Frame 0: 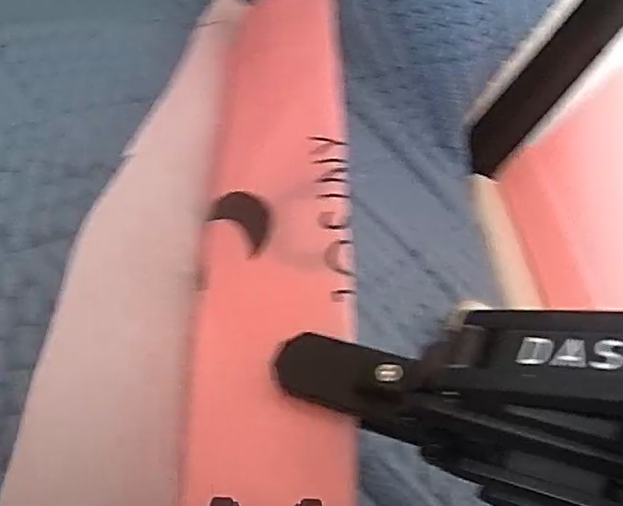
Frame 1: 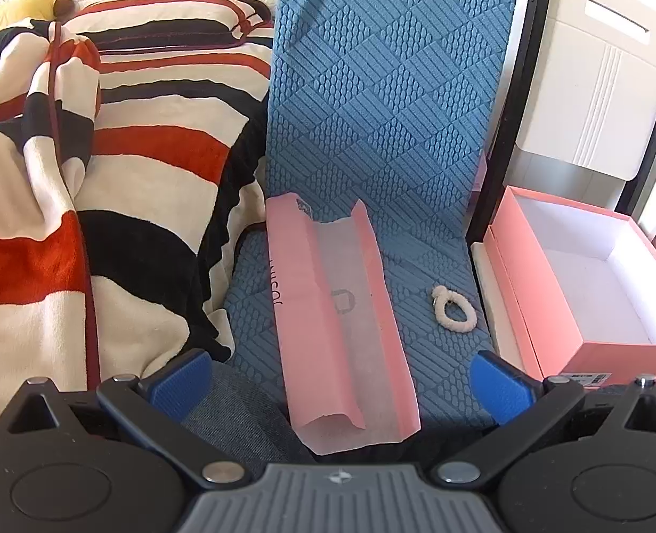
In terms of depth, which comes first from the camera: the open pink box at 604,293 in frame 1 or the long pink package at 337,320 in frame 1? The long pink package.
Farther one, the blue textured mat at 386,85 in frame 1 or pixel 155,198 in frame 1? The blue textured mat at 386,85 in frame 1.
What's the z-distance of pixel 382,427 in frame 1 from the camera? 16.8 in.
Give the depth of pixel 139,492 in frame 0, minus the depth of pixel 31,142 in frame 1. -6.9 in.
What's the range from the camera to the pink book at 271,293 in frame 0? 8.8 in.
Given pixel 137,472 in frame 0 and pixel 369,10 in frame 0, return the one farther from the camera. Pixel 369,10 in frame 0.
